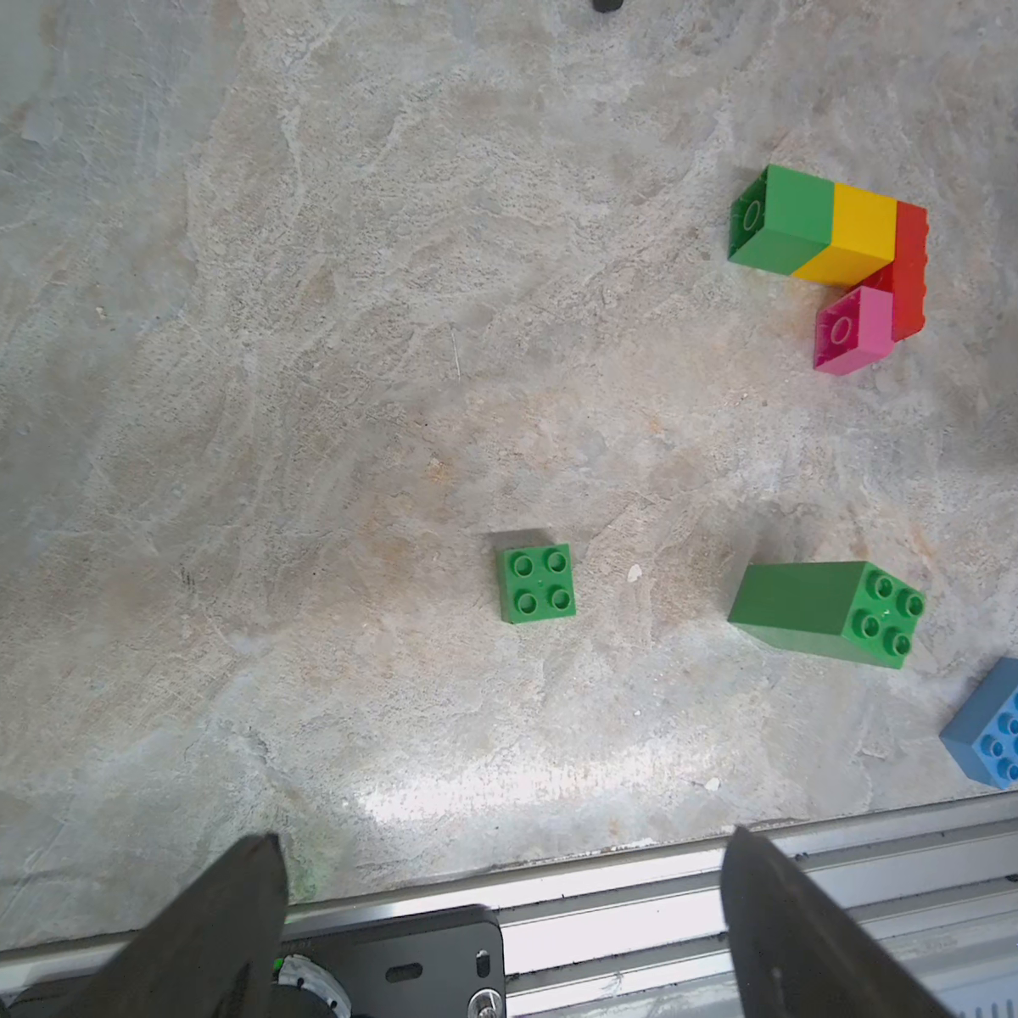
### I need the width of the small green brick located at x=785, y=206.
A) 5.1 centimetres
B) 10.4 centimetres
A) 5.1 centimetres

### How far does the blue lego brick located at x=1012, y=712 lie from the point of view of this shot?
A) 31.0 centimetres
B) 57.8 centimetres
A) 31.0 centimetres

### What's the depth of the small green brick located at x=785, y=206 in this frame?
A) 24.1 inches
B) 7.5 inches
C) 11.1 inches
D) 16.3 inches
C) 11.1 inches

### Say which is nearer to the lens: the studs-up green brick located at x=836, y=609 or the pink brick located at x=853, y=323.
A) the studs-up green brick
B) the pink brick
A) the studs-up green brick

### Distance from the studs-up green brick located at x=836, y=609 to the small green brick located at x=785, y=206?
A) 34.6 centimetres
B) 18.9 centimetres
B) 18.9 centimetres

